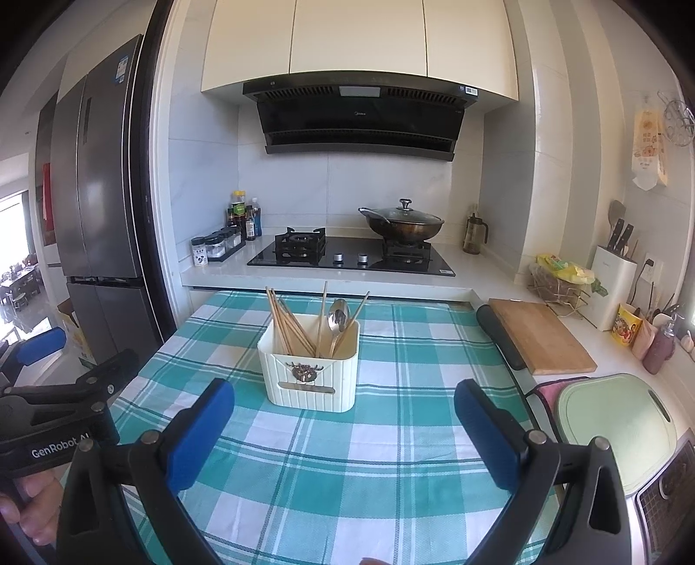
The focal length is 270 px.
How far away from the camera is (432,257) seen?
3.500 ft

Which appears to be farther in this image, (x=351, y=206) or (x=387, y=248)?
(x=351, y=206)

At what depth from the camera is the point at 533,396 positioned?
0.40m

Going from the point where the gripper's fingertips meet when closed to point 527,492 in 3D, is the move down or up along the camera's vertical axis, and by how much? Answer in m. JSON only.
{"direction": "down", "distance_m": 0.016}

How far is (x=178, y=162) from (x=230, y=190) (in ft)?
1.44

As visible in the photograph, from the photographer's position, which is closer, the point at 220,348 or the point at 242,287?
the point at 220,348

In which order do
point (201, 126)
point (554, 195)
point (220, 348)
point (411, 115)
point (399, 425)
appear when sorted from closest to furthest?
point (399, 425) < point (220, 348) < point (554, 195) < point (201, 126) < point (411, 115)

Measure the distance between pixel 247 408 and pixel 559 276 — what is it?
0.95 m

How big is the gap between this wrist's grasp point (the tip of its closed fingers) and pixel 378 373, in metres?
0.44

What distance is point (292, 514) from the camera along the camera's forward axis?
10.67 inches

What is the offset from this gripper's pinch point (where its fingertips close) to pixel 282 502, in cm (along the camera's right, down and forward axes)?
(-8.6, 24.4, 15.7)

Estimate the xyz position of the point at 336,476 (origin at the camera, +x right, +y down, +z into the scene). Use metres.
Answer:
(-0.010, 0.260, 0.333)

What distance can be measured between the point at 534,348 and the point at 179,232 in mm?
1140

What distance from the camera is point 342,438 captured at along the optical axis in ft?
1.31

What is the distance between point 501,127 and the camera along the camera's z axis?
84.1 centimetres

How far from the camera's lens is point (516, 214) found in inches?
33.08

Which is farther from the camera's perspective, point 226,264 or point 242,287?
point 226,264

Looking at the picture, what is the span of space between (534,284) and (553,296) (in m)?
0.13

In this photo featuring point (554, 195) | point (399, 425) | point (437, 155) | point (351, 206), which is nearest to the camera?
point (399, 425)

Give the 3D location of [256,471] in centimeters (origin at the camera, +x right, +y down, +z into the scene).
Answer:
(-13.0, 25.9, 32.9)

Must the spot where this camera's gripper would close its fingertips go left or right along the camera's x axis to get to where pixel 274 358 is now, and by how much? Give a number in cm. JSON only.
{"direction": "left", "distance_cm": 10.8}

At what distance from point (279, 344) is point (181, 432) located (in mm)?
414

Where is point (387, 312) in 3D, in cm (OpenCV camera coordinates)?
(12.8, 3.5, 76.9)

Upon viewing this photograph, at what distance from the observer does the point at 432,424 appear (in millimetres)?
418

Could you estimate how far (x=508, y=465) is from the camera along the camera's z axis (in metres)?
0.06

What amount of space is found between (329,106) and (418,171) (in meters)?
0.53

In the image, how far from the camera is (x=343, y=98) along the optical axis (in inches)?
33.93
